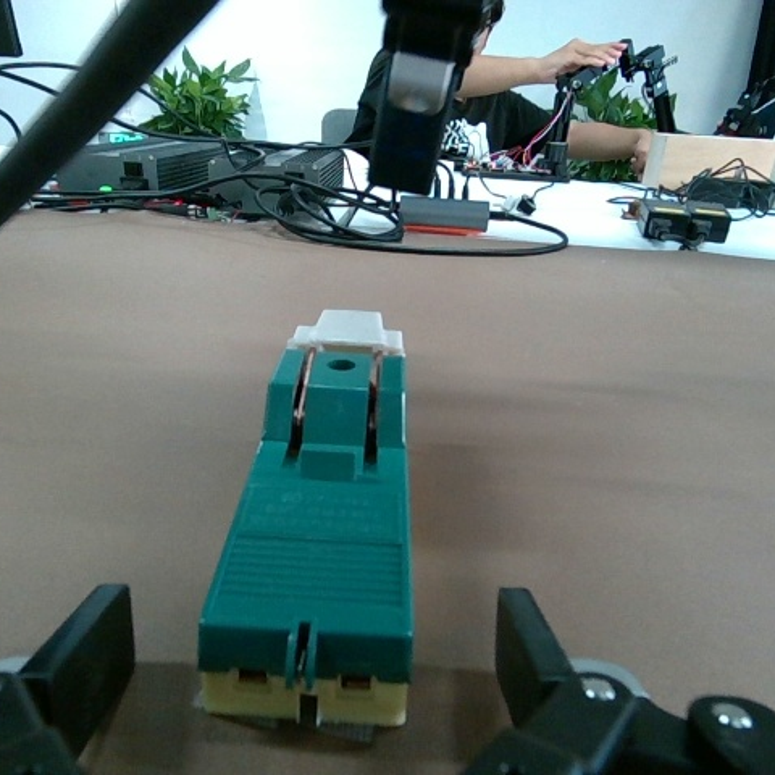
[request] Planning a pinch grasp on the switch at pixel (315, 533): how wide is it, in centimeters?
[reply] Close to 4.2 cm.
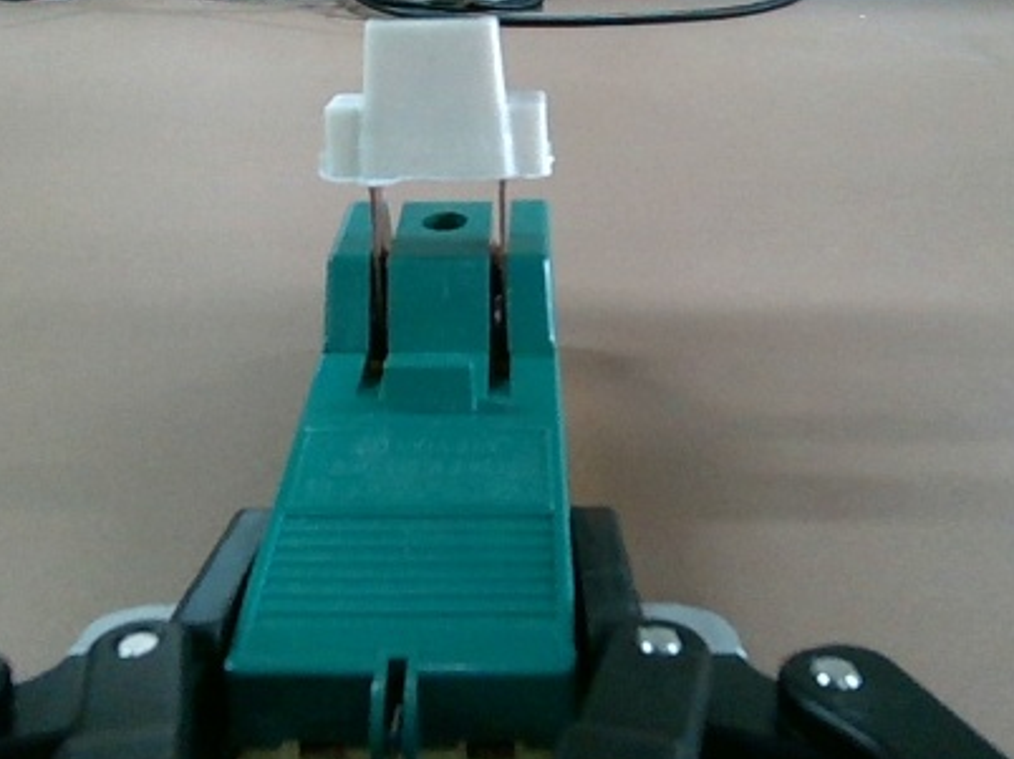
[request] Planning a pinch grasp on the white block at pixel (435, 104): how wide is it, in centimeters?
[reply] Close to 3.7 cm.
